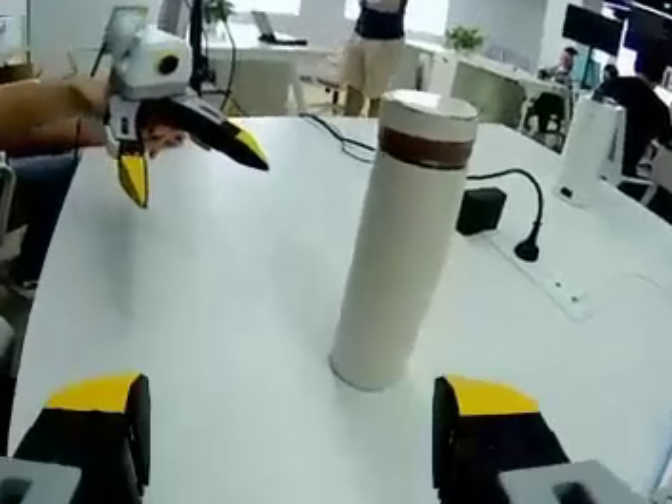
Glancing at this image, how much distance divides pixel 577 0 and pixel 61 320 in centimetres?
658.3

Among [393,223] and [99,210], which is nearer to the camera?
[393,223]

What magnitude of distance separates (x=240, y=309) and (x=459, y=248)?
309mm

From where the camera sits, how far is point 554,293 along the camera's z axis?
471 millimetres

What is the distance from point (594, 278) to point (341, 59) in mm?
2355

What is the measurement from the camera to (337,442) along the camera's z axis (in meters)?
0.28

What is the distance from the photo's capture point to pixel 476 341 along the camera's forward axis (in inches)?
15.22

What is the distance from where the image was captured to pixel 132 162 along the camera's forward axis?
11.74 inches

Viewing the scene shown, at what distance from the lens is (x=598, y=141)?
671 millimetres

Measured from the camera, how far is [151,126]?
14.88 inches

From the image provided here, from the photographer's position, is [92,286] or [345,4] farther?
[345,4]

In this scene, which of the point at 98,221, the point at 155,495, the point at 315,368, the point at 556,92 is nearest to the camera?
the point at 155,495

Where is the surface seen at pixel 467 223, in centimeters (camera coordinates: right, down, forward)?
(18.9, -3.7, 55.5)

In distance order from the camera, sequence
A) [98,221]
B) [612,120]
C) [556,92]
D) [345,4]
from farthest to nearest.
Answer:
[345,4]
[556,92]
[612,120]
[98,221]

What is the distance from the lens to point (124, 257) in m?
0.40

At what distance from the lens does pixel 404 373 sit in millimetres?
342

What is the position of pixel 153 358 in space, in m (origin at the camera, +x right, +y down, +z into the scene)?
(-0.149, 0.094, 0.305)

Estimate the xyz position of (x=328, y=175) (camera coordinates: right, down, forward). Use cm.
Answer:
(-1.2, -12.7, 66.4)

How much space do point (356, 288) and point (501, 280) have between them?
284 millimetres

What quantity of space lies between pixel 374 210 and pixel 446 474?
0.584 ft

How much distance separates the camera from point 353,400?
12.32 inches

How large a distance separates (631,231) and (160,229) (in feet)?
2.82

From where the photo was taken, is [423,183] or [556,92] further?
[556,92]
